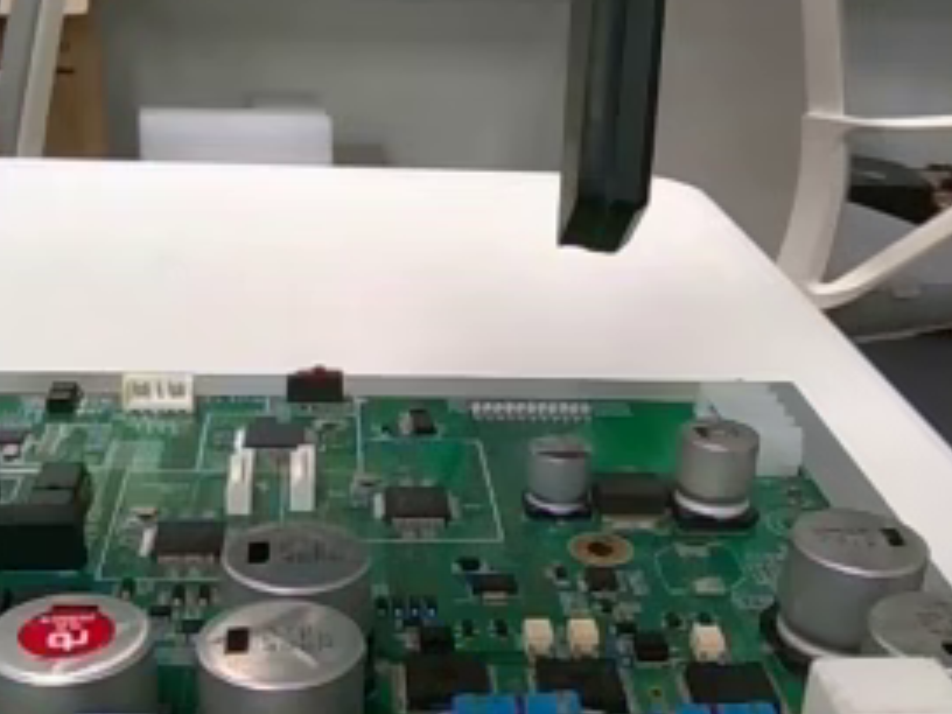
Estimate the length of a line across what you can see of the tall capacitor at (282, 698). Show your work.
Physical span ≈ 1.7 cm
Edges: (197, 698), (362, 698)
Span in pixels = 362 - 197 = 165 px
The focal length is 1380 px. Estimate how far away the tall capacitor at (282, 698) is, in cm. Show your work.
Distance = focal length * physical span / span in pixels = 1380 * 1.7 / 165 = 14.2 cm
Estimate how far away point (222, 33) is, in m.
2.832
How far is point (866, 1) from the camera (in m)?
3.002
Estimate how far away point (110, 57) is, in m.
2.824
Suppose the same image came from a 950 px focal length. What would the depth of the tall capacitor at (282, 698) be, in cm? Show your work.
Distance = focal length * physical span / span in pixels = 950 * 1.7 / 165 = 9.8 cm
